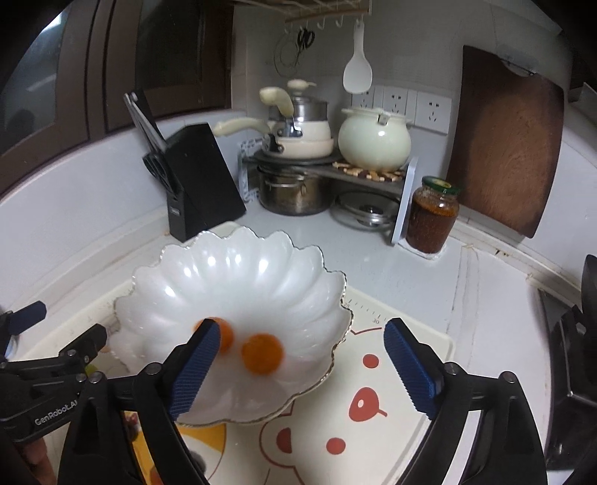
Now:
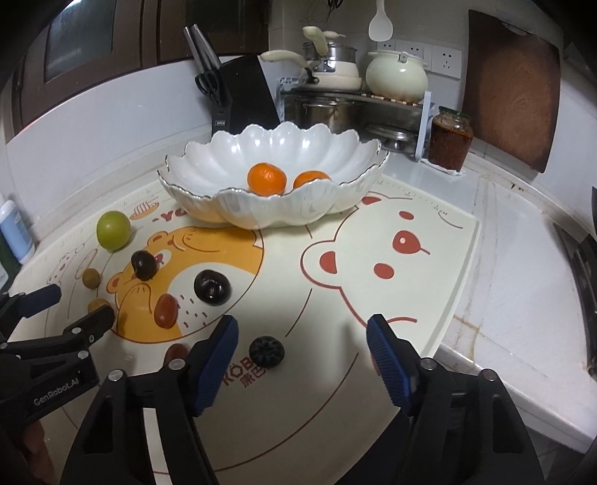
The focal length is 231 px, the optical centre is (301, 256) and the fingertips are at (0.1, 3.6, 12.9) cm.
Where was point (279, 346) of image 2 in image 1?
out of view
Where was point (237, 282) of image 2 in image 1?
[208, 458]
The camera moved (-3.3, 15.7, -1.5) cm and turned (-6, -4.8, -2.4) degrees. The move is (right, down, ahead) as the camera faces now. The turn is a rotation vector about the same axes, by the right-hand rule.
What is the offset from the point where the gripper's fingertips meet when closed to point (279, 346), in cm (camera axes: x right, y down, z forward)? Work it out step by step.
Match in image 1: out of view, so can't triangulate
Estimated depth ≈ 13.5 cm
Right of the camera ≈ -1.4 cm
Down from the camera ≈ 5.5 cm
From the fingertips = (right, down, depth) - fingertips = (-1.4, 5.5, 13.5) - (0.1, 3.6, 12.9) = (-1.5, 1.9, 0.6) cm
Between the fingers? no
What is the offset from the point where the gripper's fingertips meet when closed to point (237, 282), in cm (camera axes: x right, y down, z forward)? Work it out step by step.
Match in image 1: (208, 458)
Lens distortion: too large to triangulate
Estimated depth ≈ 18.9 cm
Right of the camera ≈ -5.4 cm
Down from the camera ≈ 2.2 cm
From the fingertips = (right, down, depth) - fingertips = (-5.4, 2.2, 18.9) - (0.1, 3.6, 12.9) = (-5.5, -1.4, 6.0) cm
Between the fingers? no
